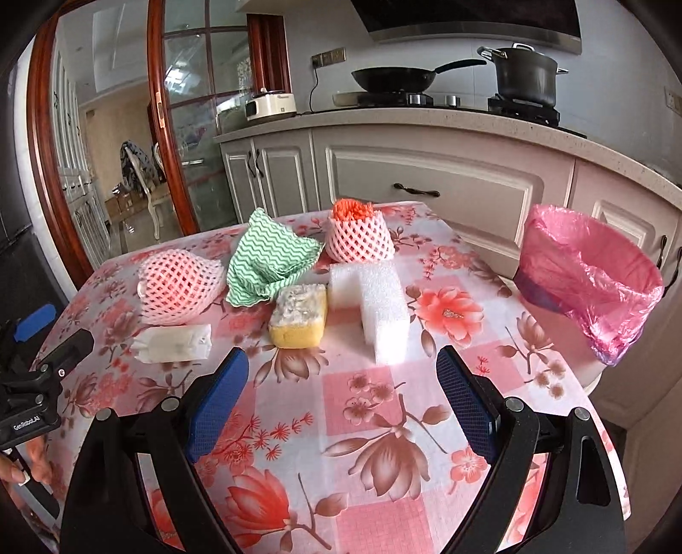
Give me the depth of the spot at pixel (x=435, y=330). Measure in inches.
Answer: Close to 9.6 in.
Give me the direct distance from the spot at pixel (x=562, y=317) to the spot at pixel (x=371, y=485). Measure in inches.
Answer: 10.1 in or so.
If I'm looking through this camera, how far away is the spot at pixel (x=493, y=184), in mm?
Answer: 478 mm from the camera.
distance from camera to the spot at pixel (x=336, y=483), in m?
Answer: 0.139 m.
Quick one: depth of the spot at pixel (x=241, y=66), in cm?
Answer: 118.8 cm.
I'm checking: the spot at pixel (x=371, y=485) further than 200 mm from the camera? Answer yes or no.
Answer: no
